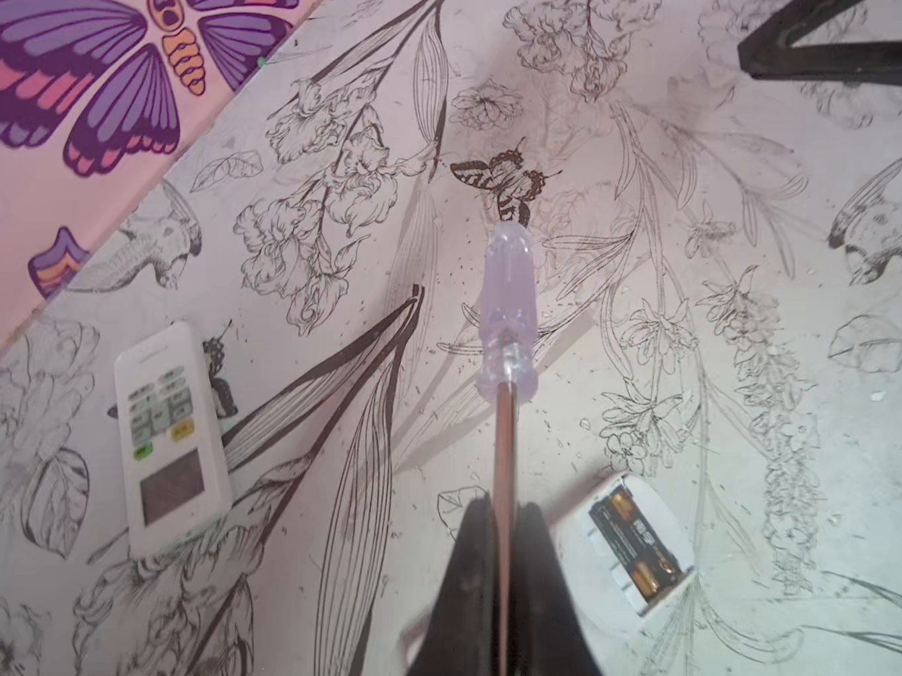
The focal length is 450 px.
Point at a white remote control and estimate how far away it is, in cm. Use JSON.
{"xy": [173, 450], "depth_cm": 27.8}
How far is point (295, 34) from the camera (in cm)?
47.4
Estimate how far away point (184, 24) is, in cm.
42.0
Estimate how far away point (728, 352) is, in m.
0.275
